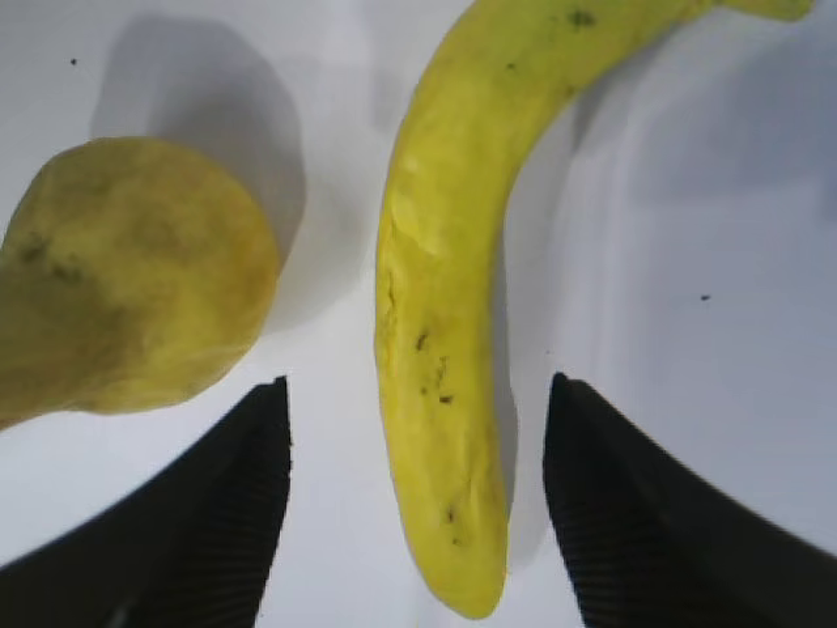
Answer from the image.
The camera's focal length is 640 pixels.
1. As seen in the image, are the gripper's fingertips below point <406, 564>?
no
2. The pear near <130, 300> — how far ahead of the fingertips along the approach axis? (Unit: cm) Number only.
3.0
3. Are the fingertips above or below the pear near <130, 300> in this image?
below
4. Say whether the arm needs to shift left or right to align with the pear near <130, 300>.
left
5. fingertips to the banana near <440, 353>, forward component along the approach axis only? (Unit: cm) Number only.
3.8
